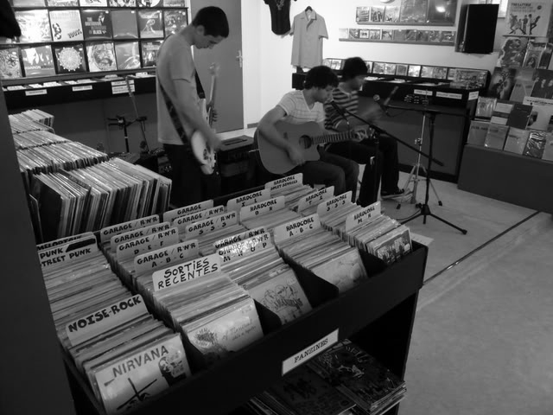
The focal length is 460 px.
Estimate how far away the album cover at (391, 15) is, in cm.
560.9
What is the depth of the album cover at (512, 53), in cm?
420.3
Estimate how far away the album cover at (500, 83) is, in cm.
436.7
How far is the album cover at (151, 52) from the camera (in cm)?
586.7
